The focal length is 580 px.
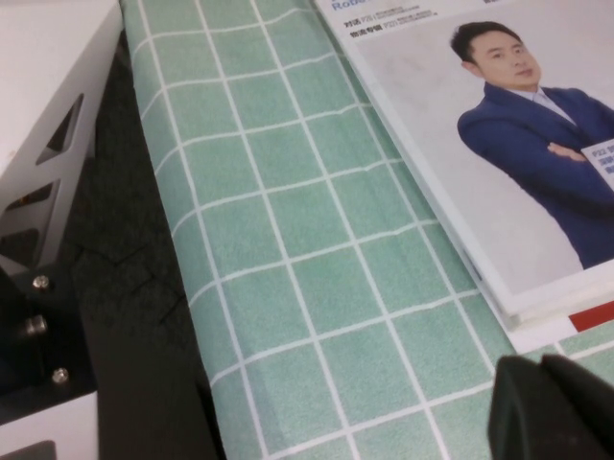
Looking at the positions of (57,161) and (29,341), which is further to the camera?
(57,161)

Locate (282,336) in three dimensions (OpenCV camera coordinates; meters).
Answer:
(-0.009, 0.050, 0.291)

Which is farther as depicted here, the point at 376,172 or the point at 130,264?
the point at 130,264

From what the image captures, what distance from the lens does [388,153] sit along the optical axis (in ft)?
1.151

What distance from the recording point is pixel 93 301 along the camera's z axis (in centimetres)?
131.7

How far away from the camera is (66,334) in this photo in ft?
0.882

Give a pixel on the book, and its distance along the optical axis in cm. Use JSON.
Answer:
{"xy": [518, 125], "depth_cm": 36.1}

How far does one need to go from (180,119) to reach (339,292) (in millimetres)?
155

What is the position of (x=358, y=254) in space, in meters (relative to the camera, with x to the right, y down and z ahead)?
(0.032, 0.009, 0.315)

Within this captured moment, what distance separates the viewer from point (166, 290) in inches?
52.22

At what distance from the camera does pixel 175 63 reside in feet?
1.291

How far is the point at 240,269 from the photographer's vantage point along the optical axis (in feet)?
1.017

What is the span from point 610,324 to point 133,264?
1.192 meters

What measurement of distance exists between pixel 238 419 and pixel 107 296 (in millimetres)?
1122

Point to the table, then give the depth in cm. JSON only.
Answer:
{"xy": [287, 249], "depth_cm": 31.6}

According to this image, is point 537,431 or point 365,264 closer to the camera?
point 537,431

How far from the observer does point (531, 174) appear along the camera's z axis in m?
0.341

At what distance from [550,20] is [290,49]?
0.607 ft

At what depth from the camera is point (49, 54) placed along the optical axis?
436 mm
